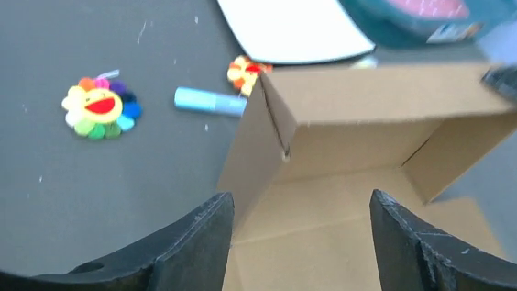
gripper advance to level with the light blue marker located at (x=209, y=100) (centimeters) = 23.5
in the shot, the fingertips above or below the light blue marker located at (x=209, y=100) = below
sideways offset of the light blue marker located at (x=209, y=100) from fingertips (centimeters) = 10.7 to the left
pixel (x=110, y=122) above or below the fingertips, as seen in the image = above
